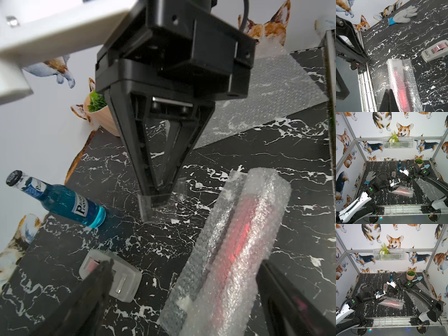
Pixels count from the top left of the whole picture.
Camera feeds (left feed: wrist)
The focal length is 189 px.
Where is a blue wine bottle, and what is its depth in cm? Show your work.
Pixel: (61, 200)
Edge pixels: (6, 179), (105, 218)
Apparent size = √((105 − 6)² + (218 − 179)²) = 106 px
Physical size ≈ 21.1 cm
Distance = focal length × physical size ÷ apparent size = 189 × 21.1 ÷ 106 = 37.6 cm
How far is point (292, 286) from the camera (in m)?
0.077
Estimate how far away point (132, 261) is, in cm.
39.9
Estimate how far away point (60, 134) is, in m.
0.616
